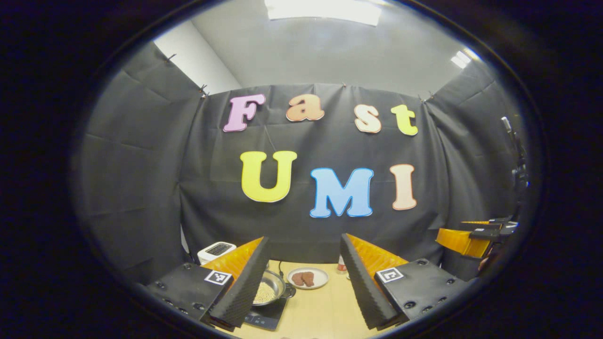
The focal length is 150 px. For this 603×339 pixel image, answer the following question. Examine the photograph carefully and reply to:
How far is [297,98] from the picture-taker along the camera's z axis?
36.22 inches

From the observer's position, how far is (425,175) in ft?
2.42

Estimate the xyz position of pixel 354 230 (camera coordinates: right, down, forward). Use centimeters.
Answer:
(29.5, 37.7, 74.2)

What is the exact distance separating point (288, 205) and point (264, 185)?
180 mm

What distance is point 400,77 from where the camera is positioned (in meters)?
1.44

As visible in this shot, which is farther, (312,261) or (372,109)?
(372,109)

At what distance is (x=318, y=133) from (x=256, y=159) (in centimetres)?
40.3

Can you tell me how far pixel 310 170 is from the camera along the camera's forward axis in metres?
0.80

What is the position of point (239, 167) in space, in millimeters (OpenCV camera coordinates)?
(-360, -23, 823)

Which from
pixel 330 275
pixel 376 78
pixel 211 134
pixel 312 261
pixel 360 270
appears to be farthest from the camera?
pixel 376 78

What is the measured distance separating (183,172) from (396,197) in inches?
54.56

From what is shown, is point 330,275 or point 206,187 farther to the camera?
point 206,187

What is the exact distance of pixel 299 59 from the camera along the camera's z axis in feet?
5.14

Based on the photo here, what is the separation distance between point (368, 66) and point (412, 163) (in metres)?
1.78

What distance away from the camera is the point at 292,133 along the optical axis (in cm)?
86.3

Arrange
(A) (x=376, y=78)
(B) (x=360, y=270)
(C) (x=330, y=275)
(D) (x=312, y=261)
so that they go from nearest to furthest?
1. (B) (x=360, y=270)
2. (C) (x=330, y=275)
3. (D) (x=312, y=261)
4. (A) (x=376, y=78)

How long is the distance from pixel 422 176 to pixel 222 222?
1.32 meters

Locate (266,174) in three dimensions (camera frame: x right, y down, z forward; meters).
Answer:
(-0.192, 0.019, 0.818)

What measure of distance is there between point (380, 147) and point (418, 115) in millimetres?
576

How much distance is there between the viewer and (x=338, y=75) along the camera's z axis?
1772 millimetres

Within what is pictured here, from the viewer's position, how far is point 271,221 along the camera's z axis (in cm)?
78.9

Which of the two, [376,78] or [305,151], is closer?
[305,151]

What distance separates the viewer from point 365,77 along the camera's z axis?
1682mm
